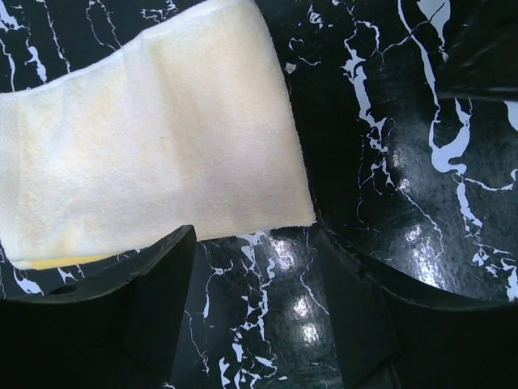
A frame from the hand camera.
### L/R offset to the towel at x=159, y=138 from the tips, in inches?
2.4 inches to the left.

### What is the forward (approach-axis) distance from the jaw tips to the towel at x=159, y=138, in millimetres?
74 millimetres.

